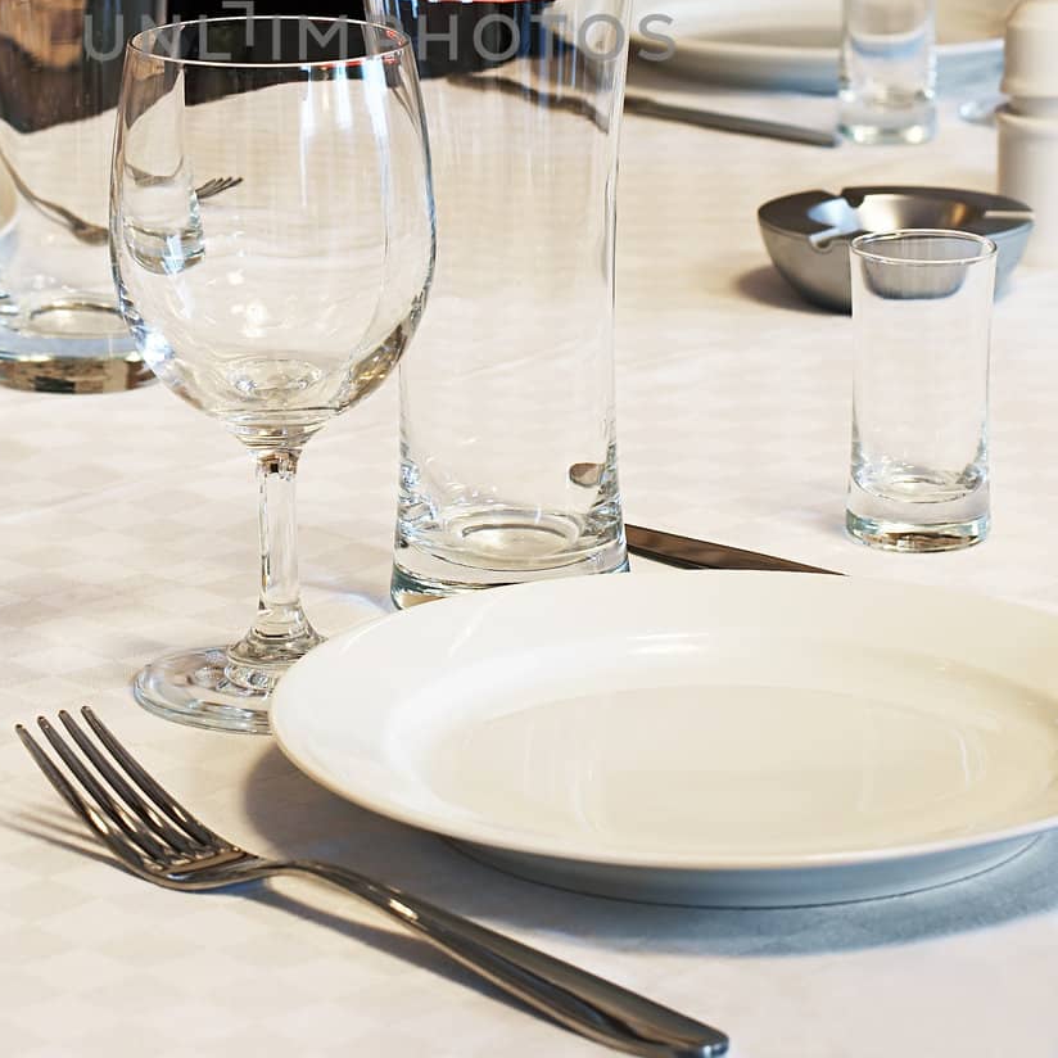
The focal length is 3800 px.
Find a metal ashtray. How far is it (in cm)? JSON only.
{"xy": [878, 208], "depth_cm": 120.5}
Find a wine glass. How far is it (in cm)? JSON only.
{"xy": [270, 270], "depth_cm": 85.1}
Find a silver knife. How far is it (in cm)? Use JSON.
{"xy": [711, 555], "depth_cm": 94.3}
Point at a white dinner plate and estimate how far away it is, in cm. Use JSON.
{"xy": [801, 26], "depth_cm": 163.8}
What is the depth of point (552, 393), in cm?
91.0
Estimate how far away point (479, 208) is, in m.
0.913
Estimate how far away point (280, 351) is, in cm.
85.9
